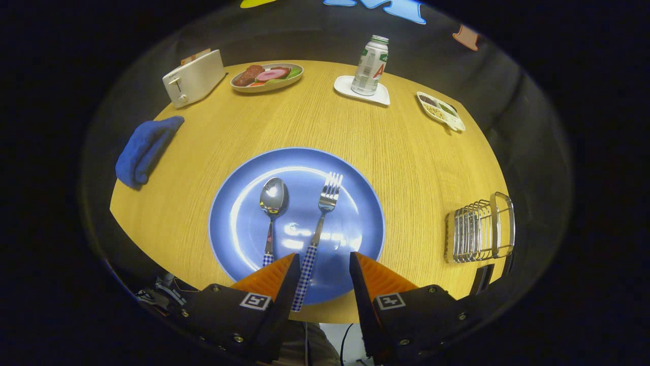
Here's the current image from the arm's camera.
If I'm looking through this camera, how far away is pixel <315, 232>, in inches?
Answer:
7.4 in.
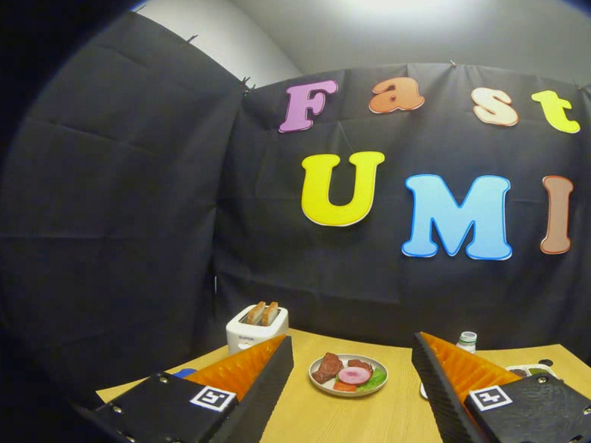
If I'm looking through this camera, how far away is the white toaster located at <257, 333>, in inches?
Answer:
19.5 in.
